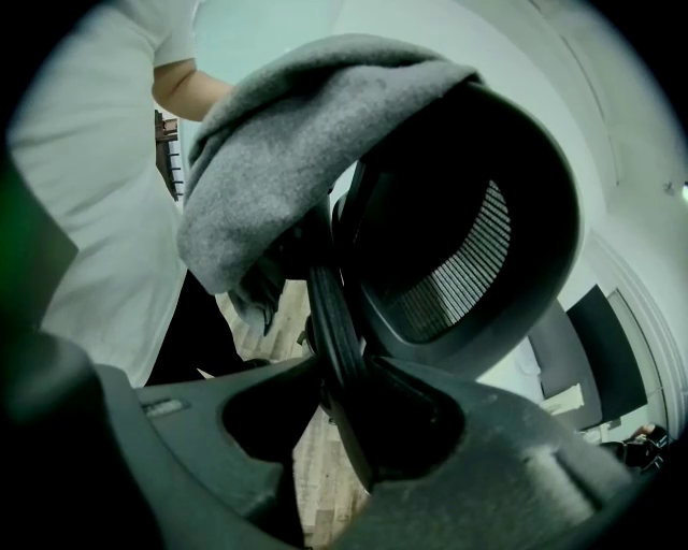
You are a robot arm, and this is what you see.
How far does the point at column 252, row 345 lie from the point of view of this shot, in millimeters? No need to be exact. 1015 mm.
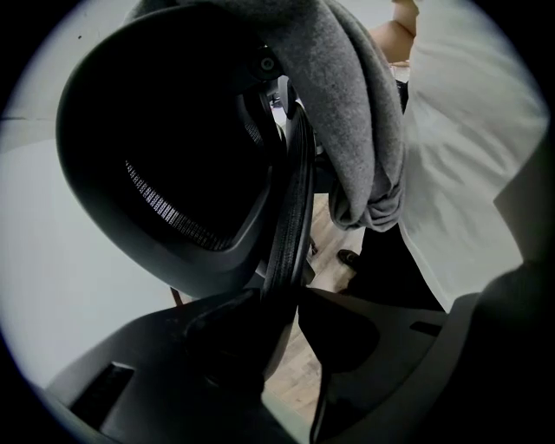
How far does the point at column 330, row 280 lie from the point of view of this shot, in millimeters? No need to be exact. 1000 mm.
